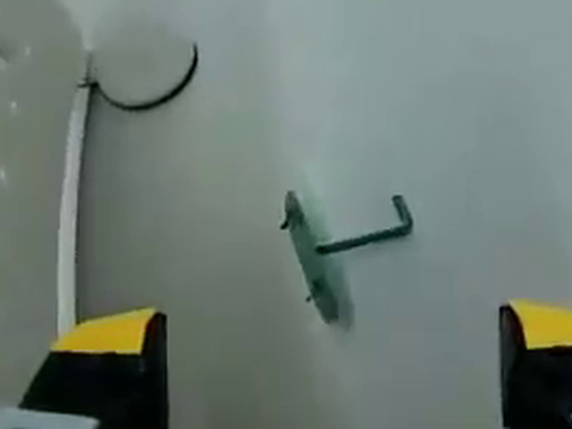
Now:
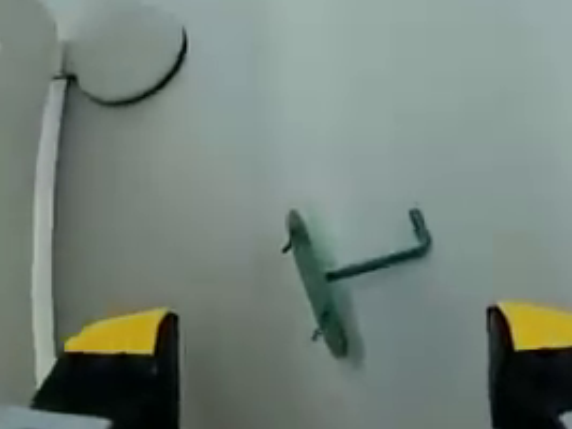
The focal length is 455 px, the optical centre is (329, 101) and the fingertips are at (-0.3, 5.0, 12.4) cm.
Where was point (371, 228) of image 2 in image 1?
[360, 209]
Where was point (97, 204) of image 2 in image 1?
[117, 197]
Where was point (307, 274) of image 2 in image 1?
[301, 248]
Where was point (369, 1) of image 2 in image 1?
[363, 13]
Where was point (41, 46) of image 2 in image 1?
[68, 54]
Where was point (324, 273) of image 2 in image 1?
[316, 247]
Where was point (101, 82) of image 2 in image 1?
[121, 89]
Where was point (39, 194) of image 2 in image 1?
[66, 188]
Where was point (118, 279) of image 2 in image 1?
[136, 263]
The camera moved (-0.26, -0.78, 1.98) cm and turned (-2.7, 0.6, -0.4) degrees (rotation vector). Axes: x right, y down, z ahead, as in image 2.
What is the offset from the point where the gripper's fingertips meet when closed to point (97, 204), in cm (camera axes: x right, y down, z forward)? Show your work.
Same point in image 1: (117, 197)
Lens distortion: too large to triangulate
Estimated depth: about 14.6 cm
Right of the camera: about -8.4 cm
Down from the camera: about 3.7 cm
From the fingertips = (right, down, depth) - fingertips = (-8.4, 3.7, 14.6) - (-0.3, 5.0, 12.4) = (-8.1, -1.3, 2.2) cm
Between the fingers? no
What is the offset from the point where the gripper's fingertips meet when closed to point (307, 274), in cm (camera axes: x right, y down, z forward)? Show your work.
Same point in image 1: (301, 248)
Lens distortion: small
Corrected for the turn = (301, 248) rotated by (2.7, -0.6, 0.4) degrees = (296, 225)
Parallax in y = 225 - 274 = -49 px
Pixels from centre = 225 - 101 = 124 px
Depth = (focal length * move down - pixels from centre * move ahead) / parallax = (455 * (-0.78) - 124 * 1.98) / (-49) = (-354.9 - 245.52) / (-49) = -600.42 / (-49) = 12.3 cm
Right of the camera: about -0.6 cm
Down from the camera: about 4.9 cm
From the fingertips = (right, down, depth) - fingertips = (-0.6, 4.9, 12.3) - (-0.3, 5.0, 12.4) = (-0.3, -0.1, -0.1) cm
Between the fingers? yes
